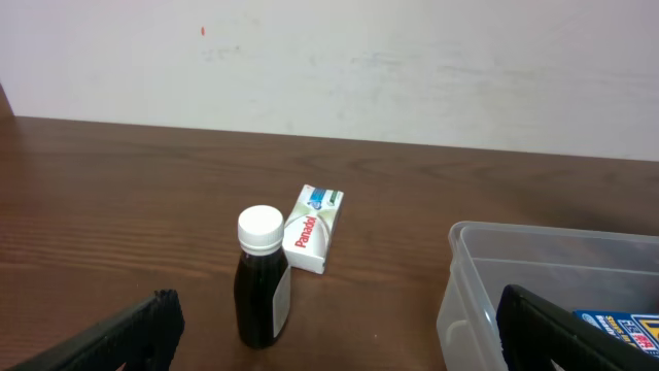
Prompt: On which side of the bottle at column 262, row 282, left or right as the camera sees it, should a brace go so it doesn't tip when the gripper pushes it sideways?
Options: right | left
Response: left

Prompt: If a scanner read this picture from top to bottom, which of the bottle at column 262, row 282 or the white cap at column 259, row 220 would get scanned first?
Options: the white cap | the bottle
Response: the white cap

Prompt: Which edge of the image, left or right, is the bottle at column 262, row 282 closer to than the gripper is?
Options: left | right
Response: left

